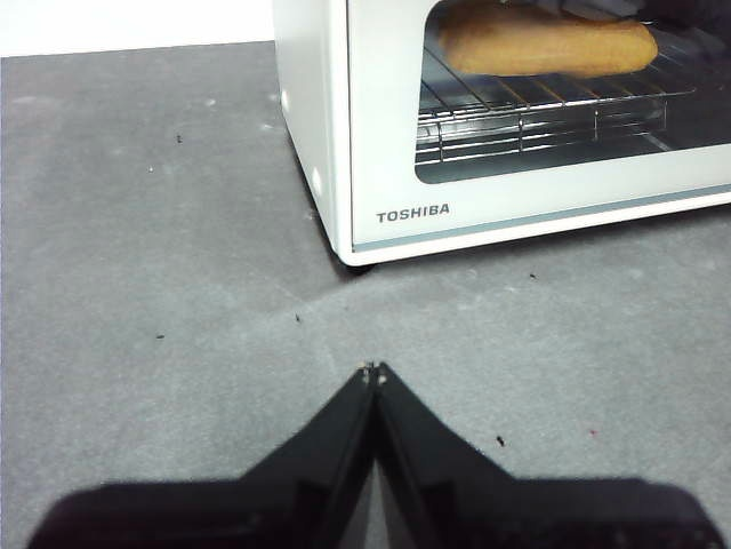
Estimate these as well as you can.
The corn @ [549, 42] within 50 centimeters of the fingers' ends?
Yep.
